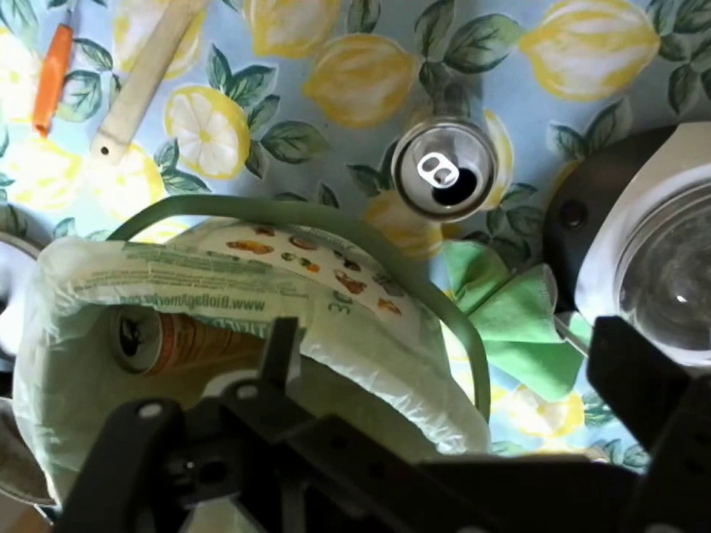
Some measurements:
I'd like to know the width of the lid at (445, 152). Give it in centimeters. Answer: The lid at (445, 152) has a width of 5.4 cm.
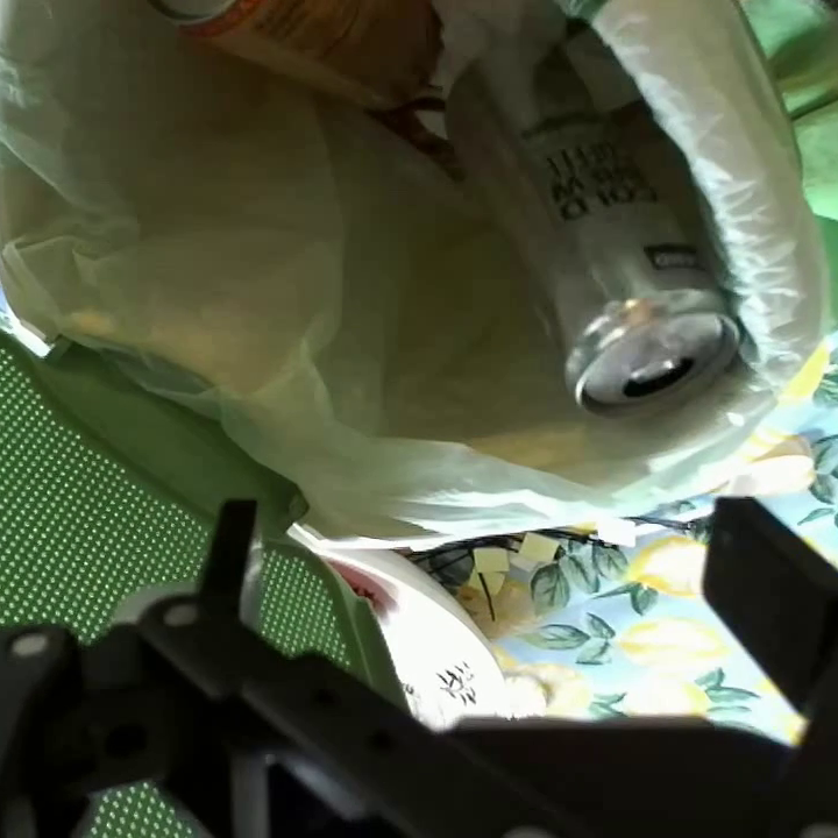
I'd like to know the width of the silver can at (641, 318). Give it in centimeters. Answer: The silver can at (641, 318) has a width of 4.7 cm.
